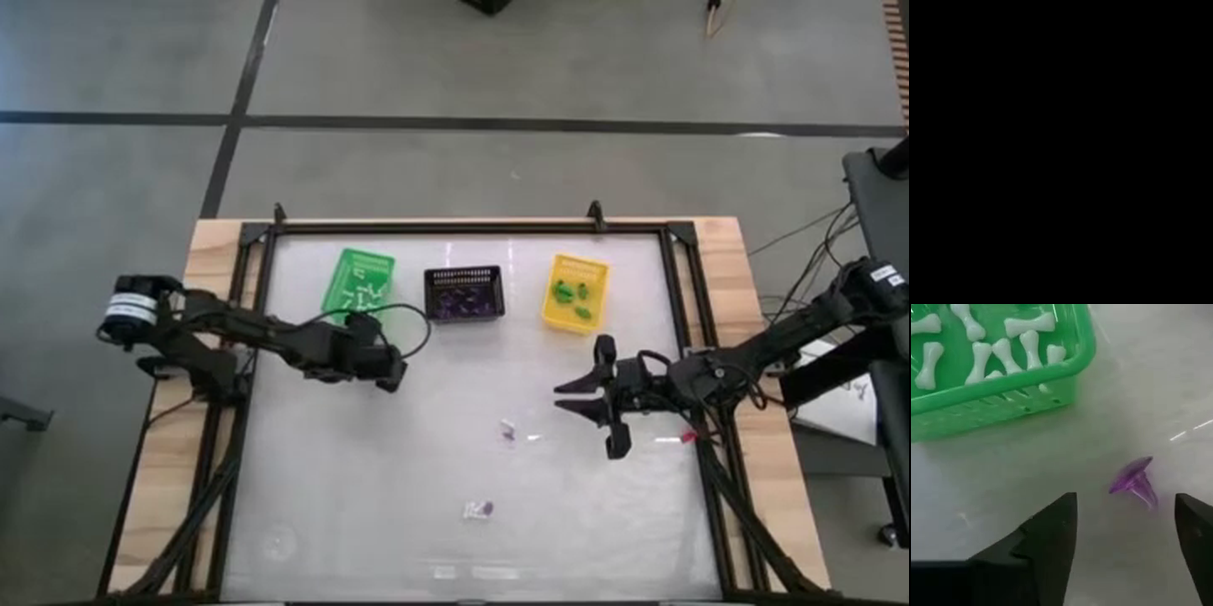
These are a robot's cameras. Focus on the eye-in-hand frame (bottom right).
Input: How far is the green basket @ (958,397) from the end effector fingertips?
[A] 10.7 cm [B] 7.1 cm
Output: B
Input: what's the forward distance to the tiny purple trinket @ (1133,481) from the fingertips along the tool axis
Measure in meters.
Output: 0.018 m
